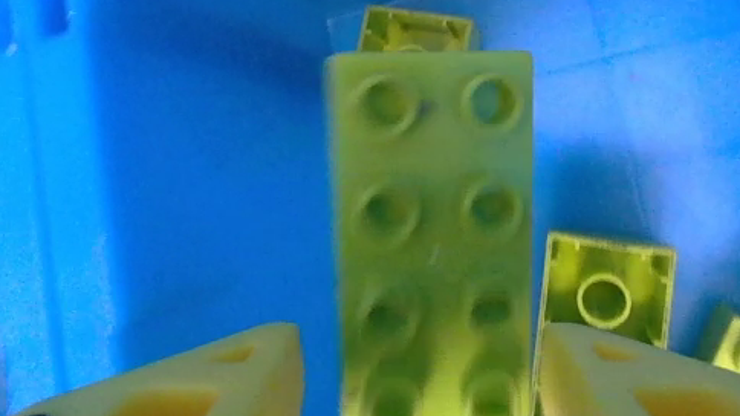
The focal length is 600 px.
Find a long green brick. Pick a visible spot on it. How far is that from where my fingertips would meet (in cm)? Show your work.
Where the fingertips would meet: at (420, 352), depth ~ 9.3 cm
Long green brick: at (425, 216), depth ~ 8.9 cm
Ahead = object depth - fingertip depth = 8.9 - 9.3 = -0.4 cm
Right of the fingertips ~ 0.1 cm
Down from the fingertips ~ -2.2 cm
Distance = sqrt(ahead**2 + right**2 + down**2) = sqrt((-0.4)**2 + 0.1**2 + (-2.2)**2) = 2.2 cm
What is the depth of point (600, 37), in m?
0.177
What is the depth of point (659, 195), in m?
0.170
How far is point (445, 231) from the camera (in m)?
0.090
